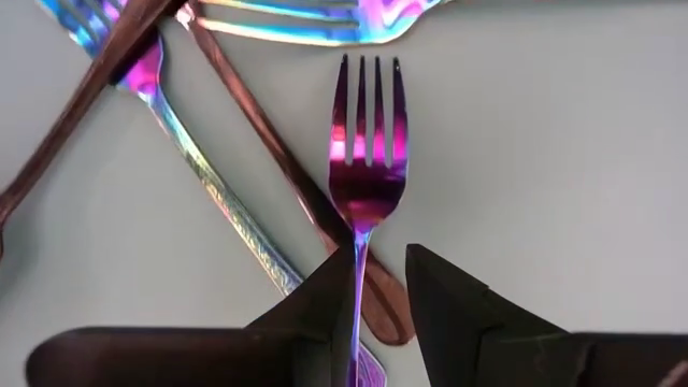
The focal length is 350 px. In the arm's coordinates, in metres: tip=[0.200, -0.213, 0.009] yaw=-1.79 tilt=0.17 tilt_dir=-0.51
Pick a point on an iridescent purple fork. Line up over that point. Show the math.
Iridescent purple fork: at (367, 189)
Where the gripper would land: (372, 240)
Error right in the image ~ -0.004 m
Error up in the image ~ 0.021 m
Image right, in the arm's axes = (cos(yaw), sin(yaw)) = (cos(-1.79), sin(-1.79)) = (-0.217, -0.976)
Image up, in the arm's axes = (-sin(yaw), cos(yaw)) = (0.976, -0.217)
Move = error right * image right + error up * image up = -0.004 * (-0.217, -0.976) + 0.021 * (0.976, -0.217) = (0.021, -0.001) m
Goal = tip + move = (0.200, -0.213) + (0.021, -0.001) = (0.221, -0.214) m
Length of the move = sqrt(0.021**2 + (-0.001)**2) = 0.021 m
Already lined up (within 0.02 m)? 0.021 >= 0.02, so no
